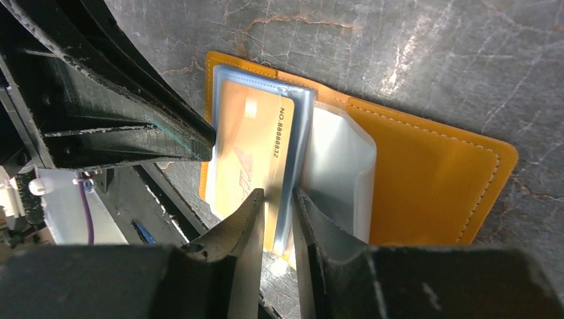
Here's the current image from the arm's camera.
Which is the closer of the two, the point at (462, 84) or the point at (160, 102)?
the point at (462, 84)
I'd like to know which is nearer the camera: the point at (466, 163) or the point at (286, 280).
the point at (466, 163)
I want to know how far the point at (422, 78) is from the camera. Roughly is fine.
10 cm
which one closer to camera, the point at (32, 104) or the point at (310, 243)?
the point at (310, 243)
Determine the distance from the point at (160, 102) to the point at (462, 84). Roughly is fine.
13 cm
